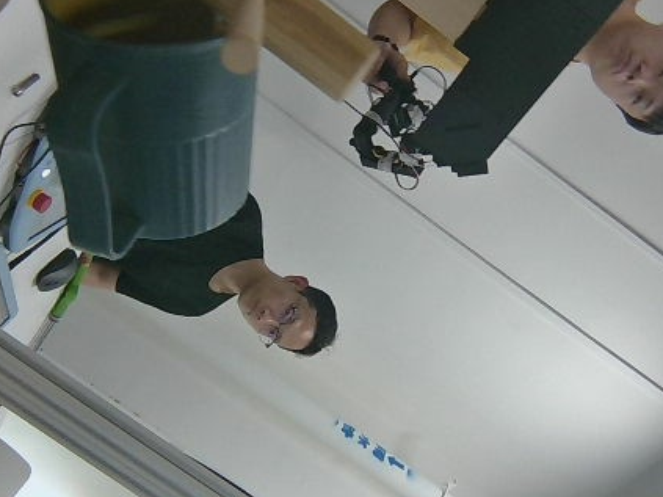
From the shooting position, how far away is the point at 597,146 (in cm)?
233.1

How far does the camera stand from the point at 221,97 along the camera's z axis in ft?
0.900

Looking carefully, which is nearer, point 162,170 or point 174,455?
point 162,170

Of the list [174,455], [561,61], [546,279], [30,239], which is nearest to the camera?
[174,455]

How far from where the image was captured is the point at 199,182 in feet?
0.985

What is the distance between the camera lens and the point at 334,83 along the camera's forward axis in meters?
0.253

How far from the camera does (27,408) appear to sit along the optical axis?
723 mm

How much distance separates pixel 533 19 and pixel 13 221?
806mm

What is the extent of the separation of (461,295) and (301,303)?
103.0 centimetres

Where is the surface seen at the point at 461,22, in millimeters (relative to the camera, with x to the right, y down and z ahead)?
(188, -325, 1056)

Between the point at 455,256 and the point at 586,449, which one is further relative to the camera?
the point at 586,449

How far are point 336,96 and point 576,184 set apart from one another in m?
2.310

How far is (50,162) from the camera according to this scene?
1067 mm

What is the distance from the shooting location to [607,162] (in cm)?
234.7

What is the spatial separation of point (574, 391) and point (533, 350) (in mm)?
243

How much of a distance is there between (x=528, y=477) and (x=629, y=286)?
1.016 metres

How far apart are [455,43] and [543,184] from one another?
1.479 meters

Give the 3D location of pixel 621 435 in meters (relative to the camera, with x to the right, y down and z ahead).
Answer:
(1.158, 0.745, 2.832)

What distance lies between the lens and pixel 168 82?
26.0cm

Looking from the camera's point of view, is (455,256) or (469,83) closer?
(469,83)

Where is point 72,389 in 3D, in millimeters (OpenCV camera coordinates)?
(-251, 137, 718)

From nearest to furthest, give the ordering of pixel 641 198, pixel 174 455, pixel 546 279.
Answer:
1. pixel 174 455
2. pixel 641 198
3. pixel 546 279

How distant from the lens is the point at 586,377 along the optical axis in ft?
9.027
